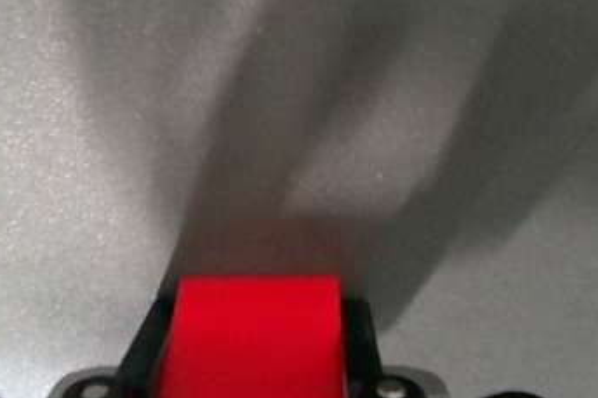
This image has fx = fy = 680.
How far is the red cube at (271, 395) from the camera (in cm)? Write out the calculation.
Physical size: about 3.6 cm
Opposite edges: (150, 395), (346, 395)
Size in the image = 346 - 150 = 196 px
Distance = focal length * physical size / size in the image = 680 * 3.6 / 196 = 12.5 cm
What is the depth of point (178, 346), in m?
0.129
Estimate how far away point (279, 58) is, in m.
0.116
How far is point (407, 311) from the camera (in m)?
0.151
